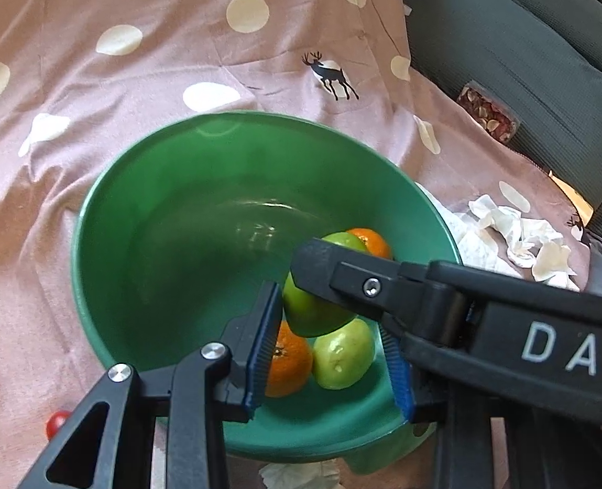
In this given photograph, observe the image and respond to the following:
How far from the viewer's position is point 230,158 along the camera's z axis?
218 mm

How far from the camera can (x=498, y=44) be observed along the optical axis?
460mm

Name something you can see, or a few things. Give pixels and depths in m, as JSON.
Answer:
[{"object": "pale green fruit", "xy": [346, 360], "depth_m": 0.164}]

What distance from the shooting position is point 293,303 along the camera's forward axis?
11.6 centimetres

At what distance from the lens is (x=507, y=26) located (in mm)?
456

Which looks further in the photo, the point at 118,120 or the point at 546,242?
the point at 546,242

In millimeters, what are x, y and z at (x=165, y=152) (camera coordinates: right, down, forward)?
(-84, -54, 179)

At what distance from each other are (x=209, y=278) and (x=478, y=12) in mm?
723

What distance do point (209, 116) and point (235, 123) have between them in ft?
0.063

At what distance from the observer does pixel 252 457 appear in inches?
3.47

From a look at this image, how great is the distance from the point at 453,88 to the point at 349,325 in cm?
52.1

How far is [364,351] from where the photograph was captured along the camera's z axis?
0.557ft

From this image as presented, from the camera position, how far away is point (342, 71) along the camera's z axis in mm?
435

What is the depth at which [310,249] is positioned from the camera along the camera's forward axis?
0.105 meters

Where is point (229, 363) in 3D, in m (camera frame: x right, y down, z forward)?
(-0.019, 0.031, 0.079)

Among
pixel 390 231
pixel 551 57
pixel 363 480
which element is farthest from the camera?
pixel 551 57

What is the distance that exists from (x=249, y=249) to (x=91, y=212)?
118 millimetres

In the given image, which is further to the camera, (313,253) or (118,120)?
(118,120)
